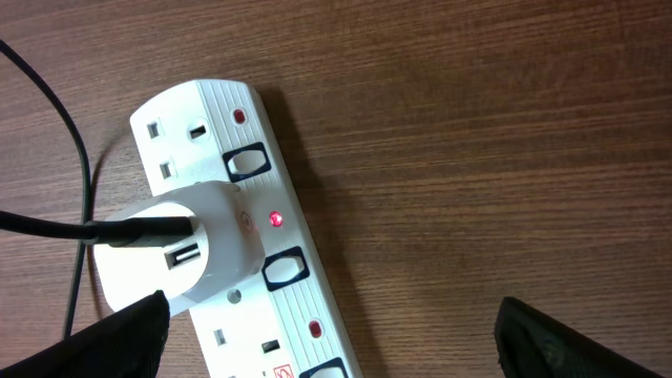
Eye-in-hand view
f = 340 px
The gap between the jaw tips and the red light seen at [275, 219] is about 78 mm.
